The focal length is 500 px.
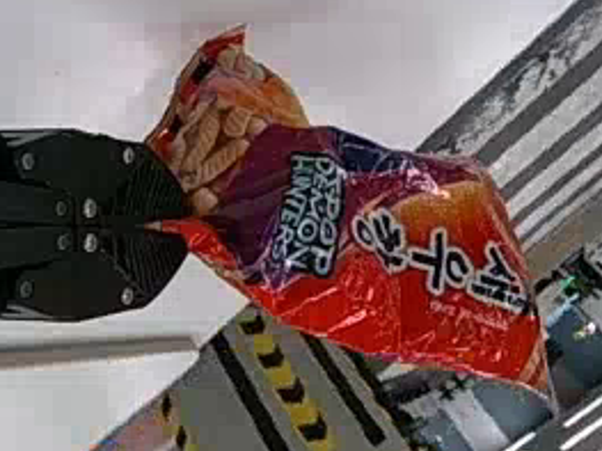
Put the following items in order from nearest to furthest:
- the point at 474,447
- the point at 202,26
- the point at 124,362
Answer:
the point at 202,26 → the point at 124,362 → the point at 474,447

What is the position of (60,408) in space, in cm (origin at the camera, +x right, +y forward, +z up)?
(-22.5, 48.8, -17.3)

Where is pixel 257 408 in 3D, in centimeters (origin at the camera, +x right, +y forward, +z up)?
(-12.6, 149.4, -54.4)

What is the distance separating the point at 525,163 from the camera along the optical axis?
3.218m

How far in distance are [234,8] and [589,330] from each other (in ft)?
44.829

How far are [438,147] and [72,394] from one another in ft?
6.922

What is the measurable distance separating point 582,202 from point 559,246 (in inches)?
44.88

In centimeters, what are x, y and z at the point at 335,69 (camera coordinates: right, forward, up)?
(2.5, 35.5, 11.2)

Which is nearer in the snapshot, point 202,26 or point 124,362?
point 202,26

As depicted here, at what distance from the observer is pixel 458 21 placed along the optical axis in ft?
1.279

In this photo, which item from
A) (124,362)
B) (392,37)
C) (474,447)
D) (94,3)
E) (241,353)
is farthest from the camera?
(474,447)

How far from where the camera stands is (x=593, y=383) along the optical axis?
1147.5 cm

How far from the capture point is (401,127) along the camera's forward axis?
18.32 inches

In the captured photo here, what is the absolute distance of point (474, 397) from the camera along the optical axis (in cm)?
1270.2

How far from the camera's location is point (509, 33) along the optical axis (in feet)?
1.444

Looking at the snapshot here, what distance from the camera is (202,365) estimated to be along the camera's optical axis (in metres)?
2.541

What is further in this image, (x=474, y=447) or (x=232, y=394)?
(x=474, y=447)

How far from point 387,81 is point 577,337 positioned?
1352.8cm

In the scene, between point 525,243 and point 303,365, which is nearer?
point 303,365

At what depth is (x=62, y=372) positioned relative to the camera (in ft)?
1.430

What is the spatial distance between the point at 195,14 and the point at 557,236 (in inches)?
264.05

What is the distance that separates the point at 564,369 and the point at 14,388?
13.734m

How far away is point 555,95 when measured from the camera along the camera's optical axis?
102.14 inches
